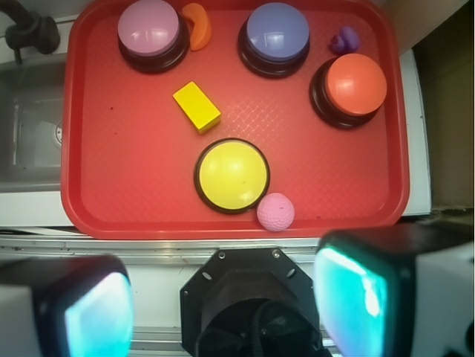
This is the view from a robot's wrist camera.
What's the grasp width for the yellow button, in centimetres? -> 8.0 cm
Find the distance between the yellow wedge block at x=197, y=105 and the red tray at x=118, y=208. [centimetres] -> 15.1 cm
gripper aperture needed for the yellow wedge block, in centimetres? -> 3.1 cm
